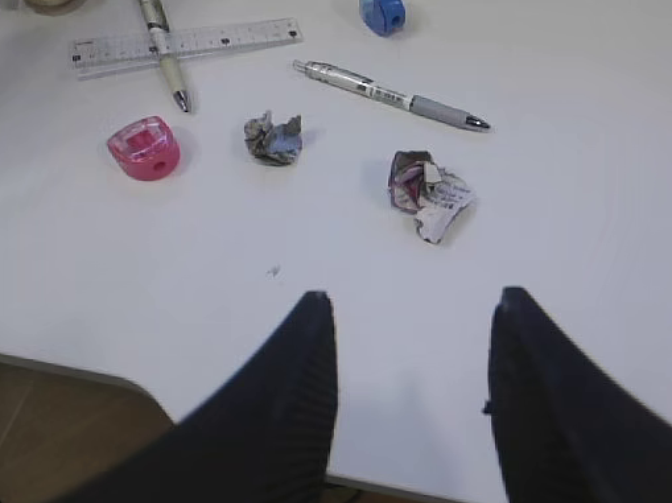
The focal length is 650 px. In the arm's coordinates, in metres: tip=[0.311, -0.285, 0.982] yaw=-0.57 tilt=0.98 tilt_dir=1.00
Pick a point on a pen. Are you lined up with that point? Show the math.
Pen: at (329, 74)
Where the gripper would land, going straight down: (403, 469)
Offset right in the image ≈ -0.049 m
Offset up in the image ≈ 0.258 m
Image right, in the arm's axes = (cos(yaw), sin(yaw)) = (cos(-0.57), sin(-0.57)) = (0.842, -0.540)
Image up, in the arm's axes = (-sin(yaw), cos(yaw)) = (0.540, 0.842)
Move = offset right × image right + offset up × image up = -0.049 × (0.842, -0.540) + 0.258 × (0.540, 0.842) = (0.098, 0.244) m
New position = tip + move = (0.311, -0.285) + (0.098, 0.244) = (0.409, -0.041) m
Distance to move = √(0.098² + 0.244²) = 0.263 m
Lined up (within 0.02 m)? 0.263 ≥ 0.02, so no
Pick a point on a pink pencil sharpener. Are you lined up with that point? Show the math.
Pink pencil sharpener: at (144, 147)
Where the gripper would land, going straight down: (403, 469)
Offset right in the image ≈ -0.160 m
Offset up in the image ≈ 0.190 m
Image right, in the arm's axes = (cos(yaw), sin(yaw)) = (cos(-0.57), sin(-0.57)) = (0.842, -0.540)
Image up, in the arm's axes = (-sin(yaw), cos(yaw)) = (0.540, 0.842)
Move = offset right × image right + offset up × image up = -0.160 × (0.842, -0.540) + 0.190 × (0.540, 0.842) = (-0.032, 0.246) m
New position = tip + move = (0.311, -0.285) + (-0.032, 0.246) = (0.279, -0.039) m
Distance to move = √((-0.032)² + 0.246²) = 0.248 m
Lined up (within 0.02 m)? 0.248 ≥ 0.02, so no
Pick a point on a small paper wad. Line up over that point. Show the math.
Small paper wad: at (427, 190)
Where the gripper would land, going straight down: (403, 469)
Offset right in the image ≈ 0.016 m
Offset up in the image ≈ 0.151 m
Image right, in the arm's axes = (cos(yaw), sin(yaw)) = (cos(-0.57), sin(-0.57)) = (0.842, -0.540)
Image up, in the arm's axes = (-sin(yaw), cos(yaw)) = (0.540, 0.842)
Move = offset right × image right + offset up × image up = 0.016 × (0.842, -0.540) + 0.151 × (0.540, 0.842) = (0.095, 0.119) m
New position = tip + move = (0.311, -0.285) + (0.095, 0.119) = (0.406, -0.166) m
Distance to move = √(0.095² + 0.119²) = 0.152 m
Lined up before the move (within 0.02 m)? 0.152 ≥ 0.02, so no
